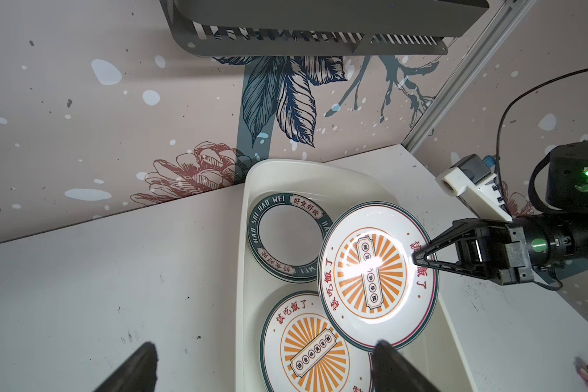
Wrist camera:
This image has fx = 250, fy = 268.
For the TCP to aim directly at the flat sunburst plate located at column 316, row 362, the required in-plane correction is 8.5 centimetres to the right and 27.6 centimetres down.
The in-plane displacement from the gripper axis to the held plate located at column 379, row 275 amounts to 16.0 centimetres to the right and 13.3 centimetres down.
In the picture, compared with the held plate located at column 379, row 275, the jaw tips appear lower.
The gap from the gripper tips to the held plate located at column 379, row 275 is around 28.7 centimetres.
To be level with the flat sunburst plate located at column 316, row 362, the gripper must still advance 18.0 centimetres.
